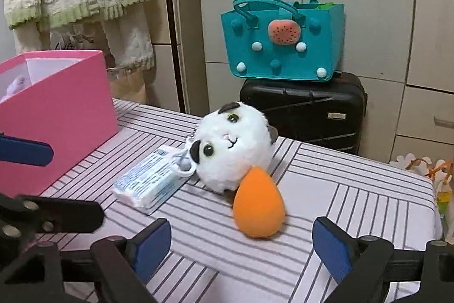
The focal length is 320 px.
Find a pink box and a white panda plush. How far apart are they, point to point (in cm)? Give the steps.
Pink box: at (65, 108), depth ≈ 29.9 cm
White panda plush: at (234, 139), depth ≈ 24.4 cm
Difference in the image plane ≈ 18.6 cm
Depth difference = 29.9 − 24.4 = 5.5 cm
Straight-line distance = √(difference in the image plane² + depth difference²) = √(18.6² + 5.5²) = 19.4 cm
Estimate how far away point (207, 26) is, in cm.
102.9
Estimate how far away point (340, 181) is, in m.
0.30
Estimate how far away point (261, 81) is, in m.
0.87
